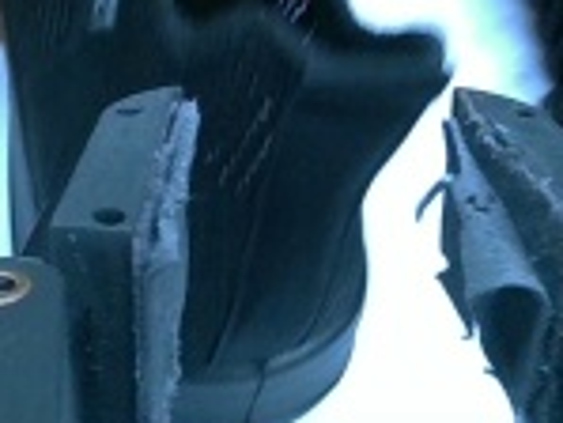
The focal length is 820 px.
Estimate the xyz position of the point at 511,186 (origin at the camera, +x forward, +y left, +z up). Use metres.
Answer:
(0.090, -0.025, 0.003)

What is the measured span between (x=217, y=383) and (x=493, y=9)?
0.194m

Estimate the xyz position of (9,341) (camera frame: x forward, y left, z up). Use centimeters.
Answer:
(6.4, 2.1, -1.0)

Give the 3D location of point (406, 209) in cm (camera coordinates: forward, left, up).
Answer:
(25.3, -3.8, 0.1)

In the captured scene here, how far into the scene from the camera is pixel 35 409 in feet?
0.190

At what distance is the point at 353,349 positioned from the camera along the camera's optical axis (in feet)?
0.673

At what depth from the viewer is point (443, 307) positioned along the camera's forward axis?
238 mm

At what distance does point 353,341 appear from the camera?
0.202 meters

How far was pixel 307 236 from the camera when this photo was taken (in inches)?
6.62

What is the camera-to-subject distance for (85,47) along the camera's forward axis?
175 mm

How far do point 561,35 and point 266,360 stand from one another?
6.50 inches

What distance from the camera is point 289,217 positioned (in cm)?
16.4

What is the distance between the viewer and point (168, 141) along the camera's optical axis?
0.306ft

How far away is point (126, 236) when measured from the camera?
7.4cm
